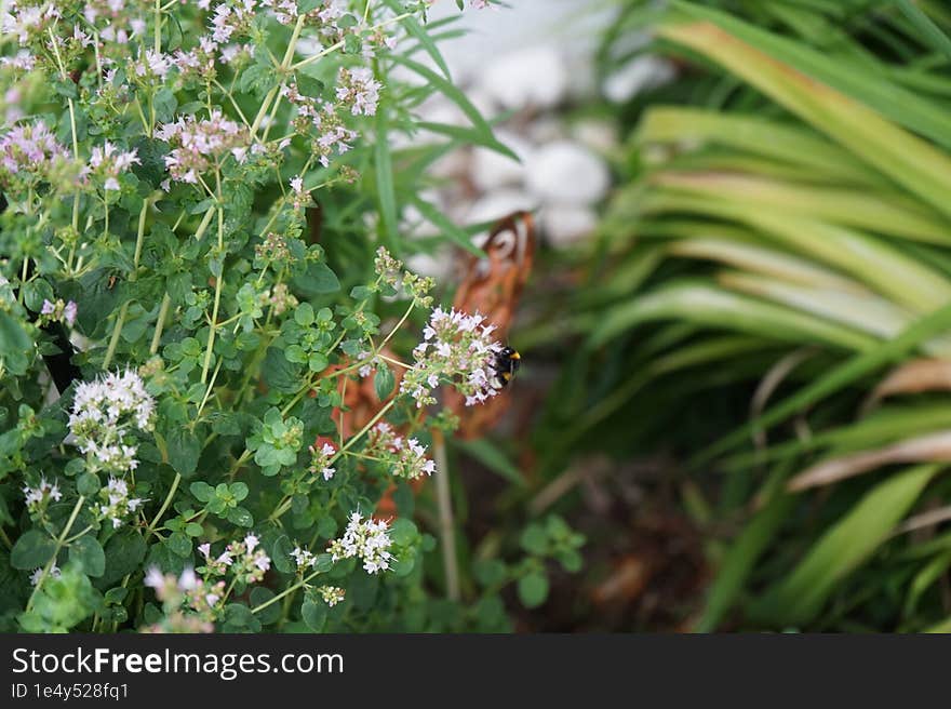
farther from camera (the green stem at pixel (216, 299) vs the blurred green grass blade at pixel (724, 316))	blurred green grass blade
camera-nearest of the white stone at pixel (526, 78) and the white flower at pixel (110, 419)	white flower
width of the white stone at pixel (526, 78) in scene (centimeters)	5.4
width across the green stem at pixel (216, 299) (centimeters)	0.2
